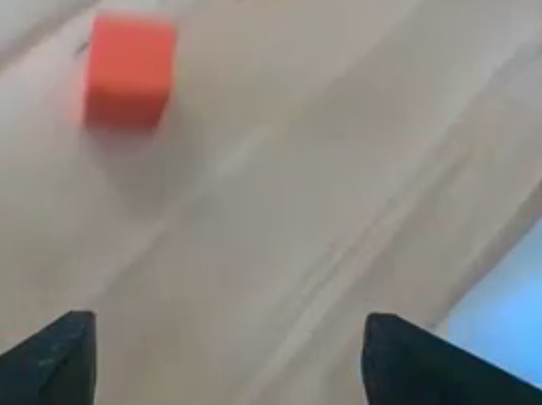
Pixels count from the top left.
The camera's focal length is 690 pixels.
<question>To pick up the orange-red cube, how wide is it across?</question>
<answer>approximately 31 mm</answer>
<question>the depth at the orange-red cube?</question>
<answer>approximately 240 mm</answer>
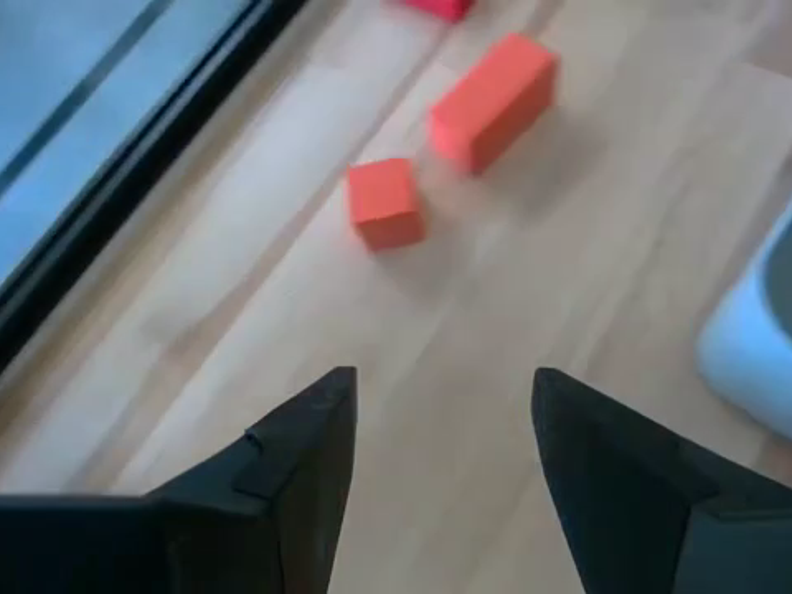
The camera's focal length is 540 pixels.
<question>To pick up the small red cube, how wide is it across?</question>
<answer>approximately 32 mm</answer>
<question>the depth at the orange-red bar?</question>
<answer>approximately 247 mm</answer>
